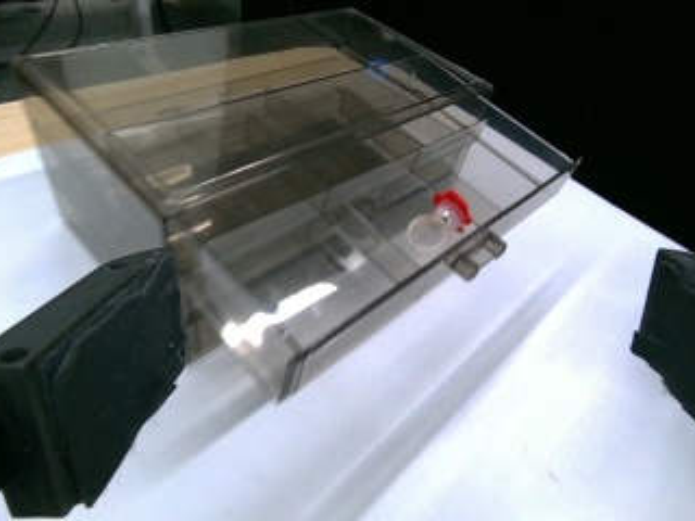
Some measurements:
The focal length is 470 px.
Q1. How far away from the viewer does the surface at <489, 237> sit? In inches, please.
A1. 8.9 in

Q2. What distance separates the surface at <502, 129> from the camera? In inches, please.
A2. 12.1 in

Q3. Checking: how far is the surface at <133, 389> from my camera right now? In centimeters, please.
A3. 8.0 cm

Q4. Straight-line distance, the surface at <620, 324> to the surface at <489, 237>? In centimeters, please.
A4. 16.8 cm

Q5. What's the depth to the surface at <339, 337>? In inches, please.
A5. 6.5 in

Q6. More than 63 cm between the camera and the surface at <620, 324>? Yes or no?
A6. no

